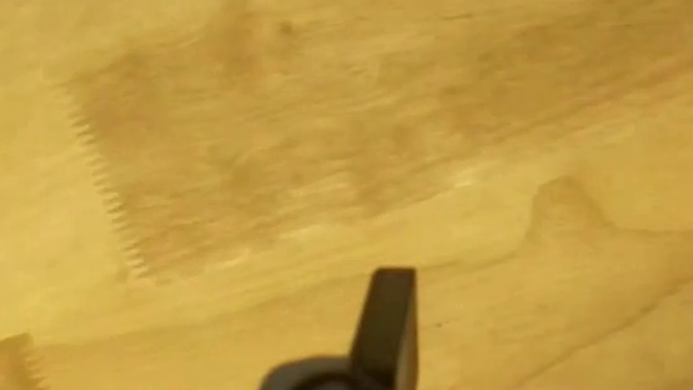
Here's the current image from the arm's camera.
* **the spot at pixel <530, 103> or the spot at pixel <86, 325> in front:** the spot at pixel <530, 103>
* **front-most of the spot at pixel <526, 54>, the spot at pixel <177, 195>:** the spot at pixel <526, 54>
* **viewer distance to the spot at pixel <296, 341>:** 30.1 centimetres
* **camera-to-spot at pixel <305, 99> distance:** 28.4 centimetres
* **distance between the spot at pixel <526, 54> and the spot at pixel <305, 99>:** 6.9 centimetres
* **depth of the spot at pixel <373, 15>:** 27.3 centimetres
